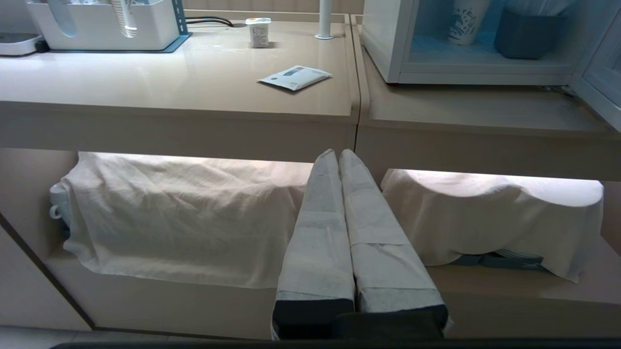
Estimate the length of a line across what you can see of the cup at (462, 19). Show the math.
True size ≈ 5.8 cm
Edges: (451, 18), (481, 23)
Size in pixels = sqrt((481 - 451)^2 + (23 - 18)^2) = 30 px
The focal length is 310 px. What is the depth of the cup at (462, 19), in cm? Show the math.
Depth = focal length * true size / size in pixels = 310 * 5.8 / 30 = 59.9 cm
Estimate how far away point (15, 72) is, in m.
0.64
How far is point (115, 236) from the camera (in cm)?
87.6
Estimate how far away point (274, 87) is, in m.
0.60
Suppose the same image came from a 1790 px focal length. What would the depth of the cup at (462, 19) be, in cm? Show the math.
Depth = focal length * true size / size in pixels = 1790 * 5.8 / 30 = 346.1 cm
